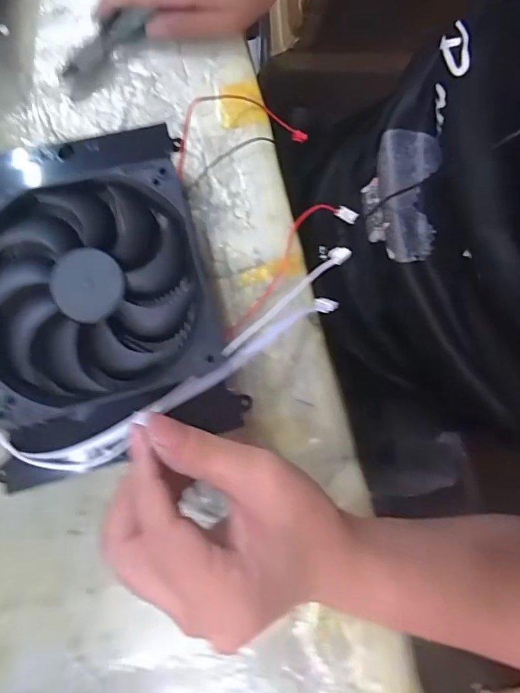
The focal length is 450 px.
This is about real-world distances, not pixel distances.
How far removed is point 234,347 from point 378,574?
0.125 meters

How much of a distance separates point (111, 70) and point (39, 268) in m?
0.186

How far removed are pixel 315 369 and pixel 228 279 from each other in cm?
8.5

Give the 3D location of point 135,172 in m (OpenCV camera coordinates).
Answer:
(-0.071, -0.100, 0.225)

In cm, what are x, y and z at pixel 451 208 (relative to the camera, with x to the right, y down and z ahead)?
(10.1, -8.1, 24.6)

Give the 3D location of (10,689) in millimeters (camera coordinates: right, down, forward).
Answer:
(-158, 197, 313)

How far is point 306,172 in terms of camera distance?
462 mm

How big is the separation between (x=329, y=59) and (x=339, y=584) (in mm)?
720

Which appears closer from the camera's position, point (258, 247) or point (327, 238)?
point (258, 247)

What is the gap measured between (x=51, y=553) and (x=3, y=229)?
212mm

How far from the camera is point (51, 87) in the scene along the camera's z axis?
28.5cm

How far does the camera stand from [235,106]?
30.6 centimetres

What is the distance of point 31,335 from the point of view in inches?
8.79

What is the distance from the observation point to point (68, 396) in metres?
0.223

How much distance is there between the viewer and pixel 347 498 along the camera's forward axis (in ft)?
1.094

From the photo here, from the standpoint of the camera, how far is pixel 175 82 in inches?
11.95

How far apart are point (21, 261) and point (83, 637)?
0.789 feet

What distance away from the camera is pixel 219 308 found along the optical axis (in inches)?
12.50

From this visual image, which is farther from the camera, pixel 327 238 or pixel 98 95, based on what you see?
pixel 327 238

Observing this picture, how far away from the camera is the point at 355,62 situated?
2.199 feet
